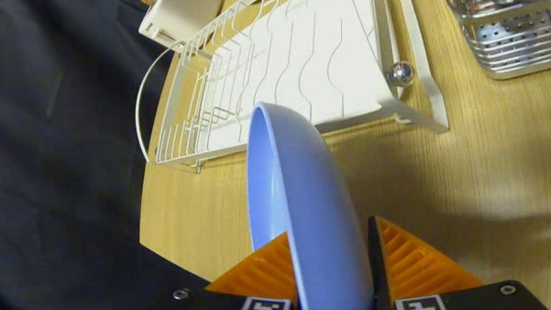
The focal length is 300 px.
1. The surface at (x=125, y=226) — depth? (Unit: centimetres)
107.2 cm from the camera.
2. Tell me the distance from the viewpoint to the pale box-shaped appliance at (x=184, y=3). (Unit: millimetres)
It's roughly 579 mm from the lens.
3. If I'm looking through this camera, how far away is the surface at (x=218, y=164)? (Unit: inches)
Roughly 18.9 in.
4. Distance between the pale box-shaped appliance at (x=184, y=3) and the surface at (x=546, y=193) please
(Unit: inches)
I get 28.7 in.
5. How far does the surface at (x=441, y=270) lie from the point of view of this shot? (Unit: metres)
Roughly 0.093 m.
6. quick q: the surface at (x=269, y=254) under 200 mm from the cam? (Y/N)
Y.
